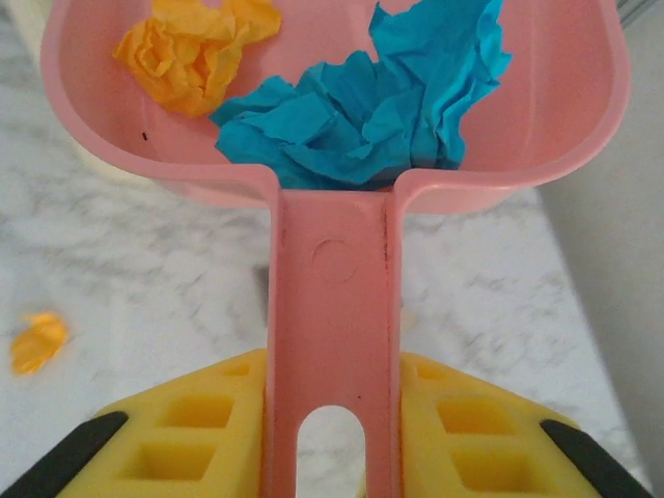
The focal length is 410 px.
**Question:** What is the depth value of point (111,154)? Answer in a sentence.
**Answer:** Point (111,154) appears at a camera distance of 78 mm.

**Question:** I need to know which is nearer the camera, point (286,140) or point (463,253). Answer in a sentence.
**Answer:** Of point (286,140) and point (463,253), the lower depth value goes to point (286,140).

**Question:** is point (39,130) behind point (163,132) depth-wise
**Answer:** yes

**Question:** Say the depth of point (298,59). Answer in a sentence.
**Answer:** Relative to the camera, point (298,59) sits at a depth of 127 mm.

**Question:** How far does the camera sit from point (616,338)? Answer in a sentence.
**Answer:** The z-distance from the camera to point (616,338) is 622 mm.

